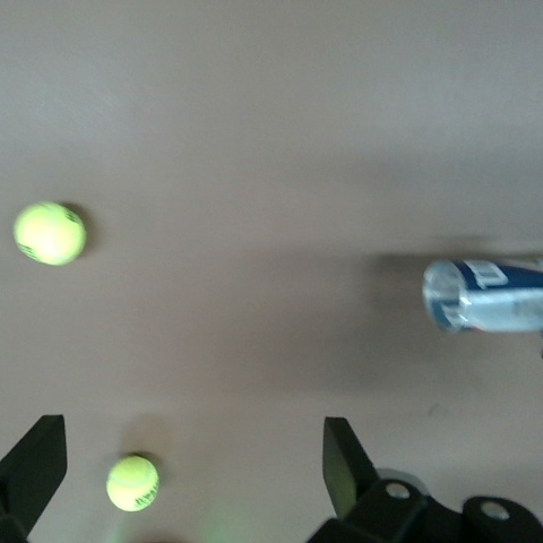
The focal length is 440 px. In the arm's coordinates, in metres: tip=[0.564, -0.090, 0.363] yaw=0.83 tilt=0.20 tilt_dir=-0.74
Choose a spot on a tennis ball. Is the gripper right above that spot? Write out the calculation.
Tennis ball: at (49, 231)
Where the gripper would land: (212, 239)
Offset right in the image ≈ -0.173 m
Offset up in the image ≈ 0.023 m
Image right, in the arm's axes = (cos(yaw), sin(yaw)) = (cos(0.83), sin(0.83)) = (0.675, 0.738)
Image up, in the arm's axes = (-sin(yaw), cos(yaw)) = (-0.738, 0.675)
Move = offset right × image right + offset up × image up = -0.173 × (0.675, 0.738) + 0.023 × (-0.738, 0.675) = (-0.134, -0.112) m
New position = tip + move = (0.564, -0.090) + (-0.134, -0.112) = (0.430, -0.202) m
Length of the move = √((-0.134)² + (-0.112)²) = 0.175 m
Lined up (within 0.02 m)? 0.175 ≥ 0.02, so no
